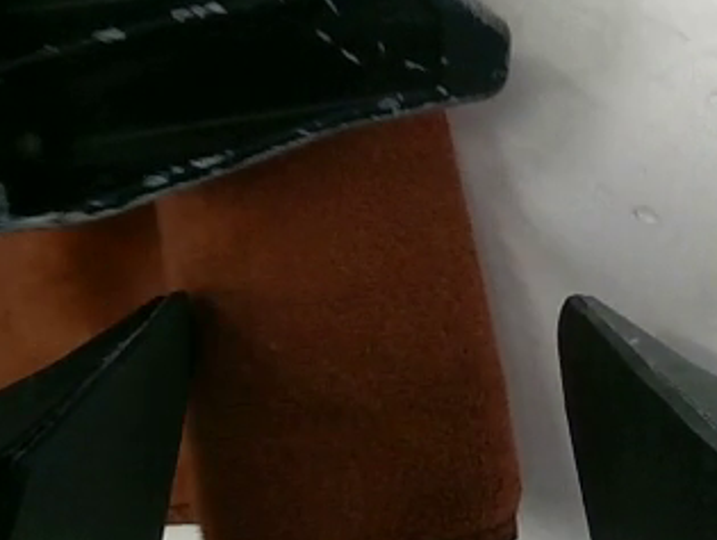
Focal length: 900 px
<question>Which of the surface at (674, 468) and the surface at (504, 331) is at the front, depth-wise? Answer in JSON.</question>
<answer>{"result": "surface at (674, 468)"}</answer>
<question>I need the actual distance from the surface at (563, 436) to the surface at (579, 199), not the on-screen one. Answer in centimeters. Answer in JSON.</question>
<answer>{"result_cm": 4.8}</answer>
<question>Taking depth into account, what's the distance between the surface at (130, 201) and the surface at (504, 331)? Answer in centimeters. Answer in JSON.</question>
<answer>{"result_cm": 8.6}</answer>
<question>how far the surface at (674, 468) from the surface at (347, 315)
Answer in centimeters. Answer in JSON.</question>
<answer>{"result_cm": 6.9}</answer>
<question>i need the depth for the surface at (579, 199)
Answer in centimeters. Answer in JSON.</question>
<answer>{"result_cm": 17.2}</answer>
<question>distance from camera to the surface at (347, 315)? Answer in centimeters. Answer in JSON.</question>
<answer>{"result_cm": 15.3}</answer>
